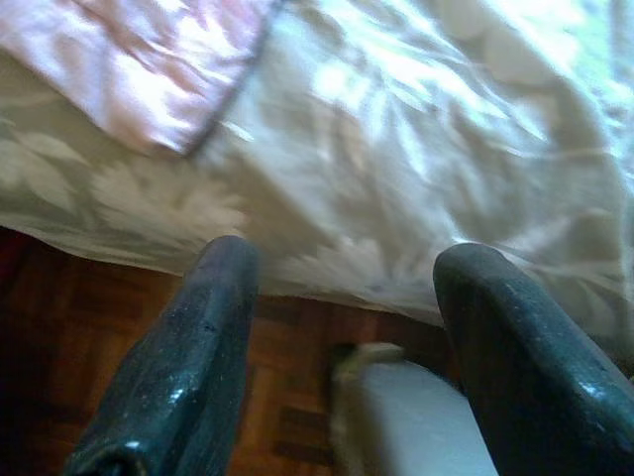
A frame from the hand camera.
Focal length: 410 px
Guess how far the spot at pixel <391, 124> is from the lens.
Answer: About 24.9 centimetres.
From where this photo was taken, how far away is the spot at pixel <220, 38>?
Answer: About 24.2 centimetres.
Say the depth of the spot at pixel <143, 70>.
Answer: About 23.5 centimetres.
